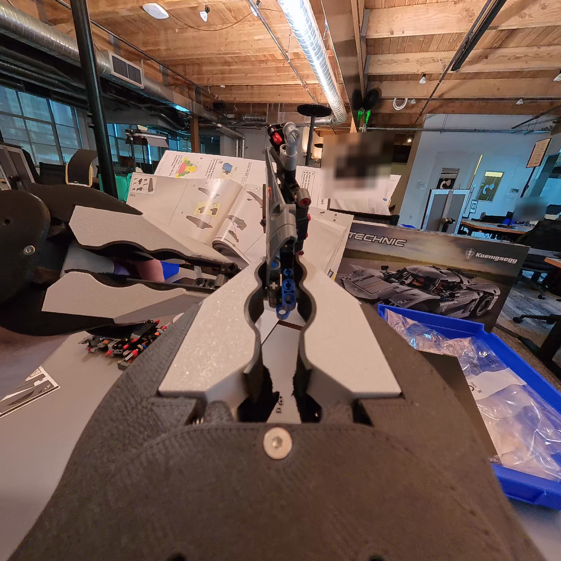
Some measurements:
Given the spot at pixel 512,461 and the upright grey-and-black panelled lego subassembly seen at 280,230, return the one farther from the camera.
the spot at pixel 512,461
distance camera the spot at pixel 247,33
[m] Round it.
3.87 meters
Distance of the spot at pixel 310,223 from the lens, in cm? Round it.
52 centimeters
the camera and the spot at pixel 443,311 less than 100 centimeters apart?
yep
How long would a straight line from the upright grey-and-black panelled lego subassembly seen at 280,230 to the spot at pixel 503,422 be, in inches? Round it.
18 inches
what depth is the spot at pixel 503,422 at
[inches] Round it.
13 inches
